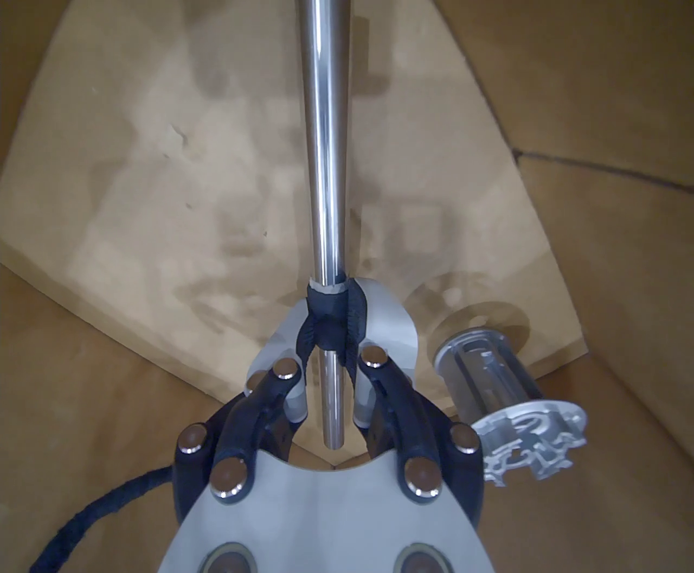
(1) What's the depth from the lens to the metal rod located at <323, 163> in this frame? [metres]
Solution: 0.082 metres.
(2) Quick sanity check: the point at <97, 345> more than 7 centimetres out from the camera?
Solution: Yes.
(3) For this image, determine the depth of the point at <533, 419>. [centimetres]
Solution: 10.6 centimetres.
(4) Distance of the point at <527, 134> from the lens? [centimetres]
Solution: 8.3 centimetres.
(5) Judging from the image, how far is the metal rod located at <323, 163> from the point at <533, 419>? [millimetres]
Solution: 131 millimetres.
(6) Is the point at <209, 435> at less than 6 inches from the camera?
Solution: Yes.
